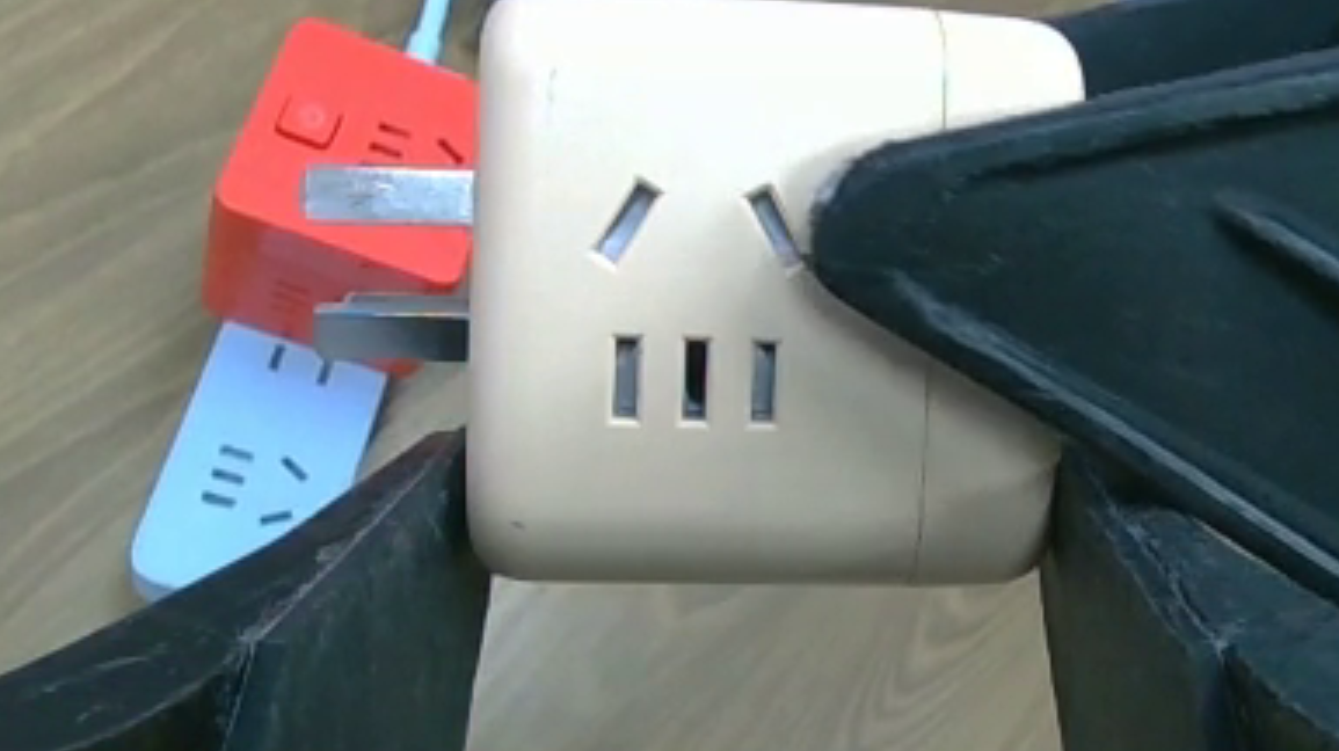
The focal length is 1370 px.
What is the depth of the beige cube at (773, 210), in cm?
13.0
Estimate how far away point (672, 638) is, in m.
0.398
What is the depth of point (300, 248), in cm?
31.7
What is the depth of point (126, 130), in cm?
39.2
